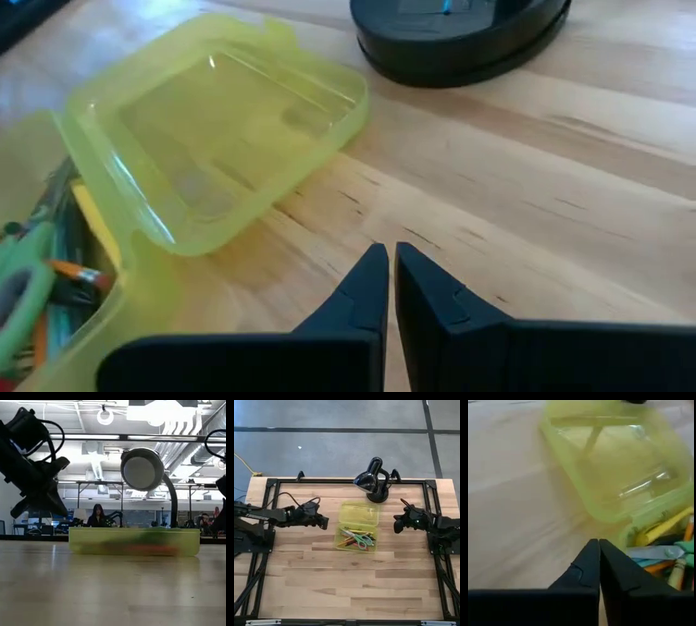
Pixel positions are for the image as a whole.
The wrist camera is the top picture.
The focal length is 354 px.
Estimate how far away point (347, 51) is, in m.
0.248
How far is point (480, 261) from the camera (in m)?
0.149
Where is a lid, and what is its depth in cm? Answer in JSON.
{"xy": [217, 120], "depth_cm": 25.6}
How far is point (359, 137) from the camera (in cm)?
20.4
